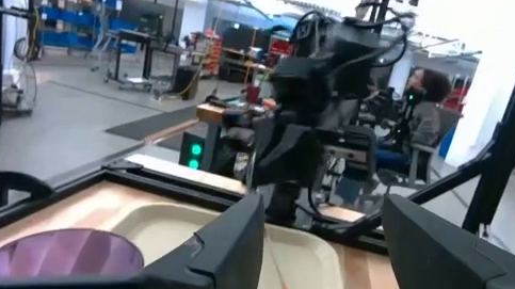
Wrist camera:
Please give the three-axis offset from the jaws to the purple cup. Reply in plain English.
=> 17.7 cm left, 9.7 cm down and 11.0 cm forward to reach the purple cup.
